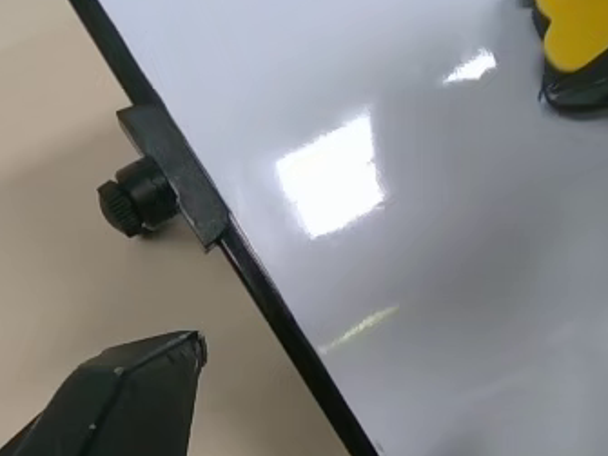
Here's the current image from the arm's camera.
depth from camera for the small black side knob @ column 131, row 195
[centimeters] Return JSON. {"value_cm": 14.5}
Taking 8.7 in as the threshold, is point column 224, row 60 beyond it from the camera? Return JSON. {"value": false}
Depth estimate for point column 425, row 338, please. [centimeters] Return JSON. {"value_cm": 14.7}
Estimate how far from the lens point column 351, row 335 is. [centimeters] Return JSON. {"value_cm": 14.5}
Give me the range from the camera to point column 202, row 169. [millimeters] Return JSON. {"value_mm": 146}
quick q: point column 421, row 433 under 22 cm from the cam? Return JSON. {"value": true}
